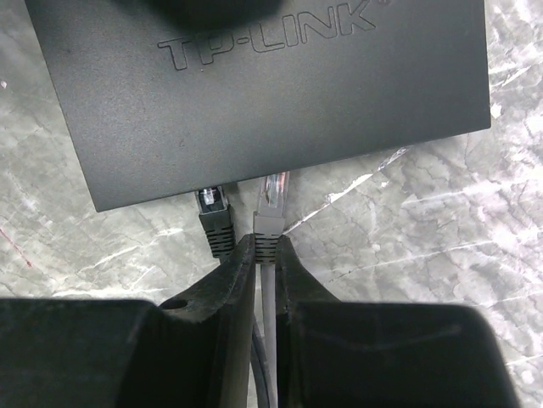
spatial distance the black plug at pixel (217,219) to the grey plug at pixel (271,212)	24 mm
closer one (the spot at pixel (381,78), the black plug at pixel (217,219))	the spot at pixel (381,78)
closer: the spot at pixel (324,48) or the spot at pixel (61,155)	the spot at pixel (324,48)
the spot at pixel (92,70) / the spot at pixel (168,257) distance	86 mm
closer one (the spot at pixel (237,131), the spot at pixel (517,159))	the spot at pixel (237,131)
depth at the grey plug at pixel (271,212)	143 mm
